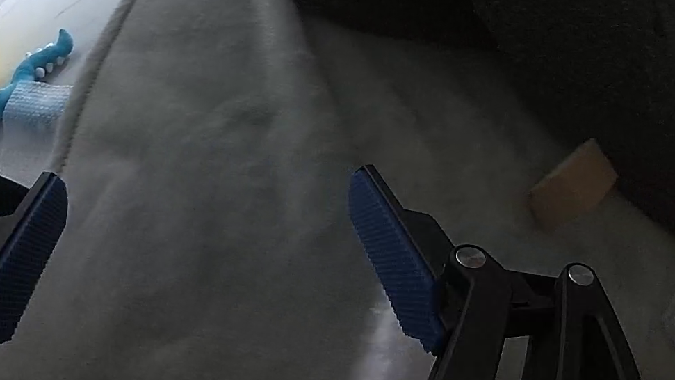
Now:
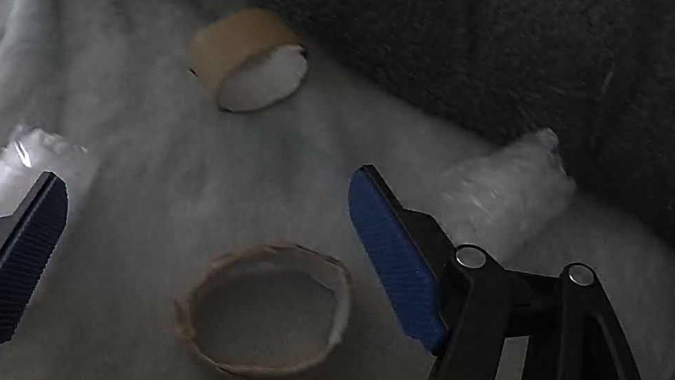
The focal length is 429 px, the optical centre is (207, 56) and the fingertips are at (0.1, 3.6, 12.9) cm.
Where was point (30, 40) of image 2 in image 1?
[328, 138]
